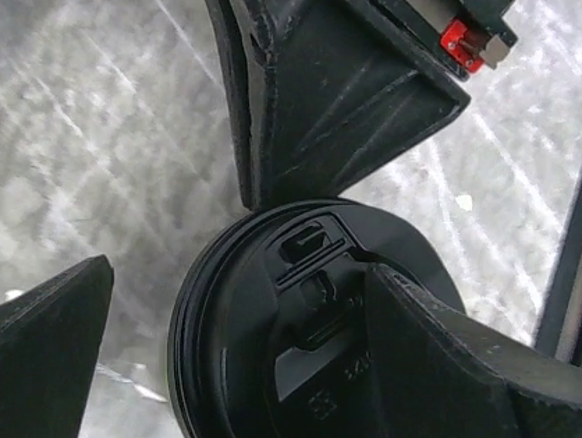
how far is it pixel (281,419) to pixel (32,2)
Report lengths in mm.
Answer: 231
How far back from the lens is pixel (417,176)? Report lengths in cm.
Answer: 31.6
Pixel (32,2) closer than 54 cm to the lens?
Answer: yes
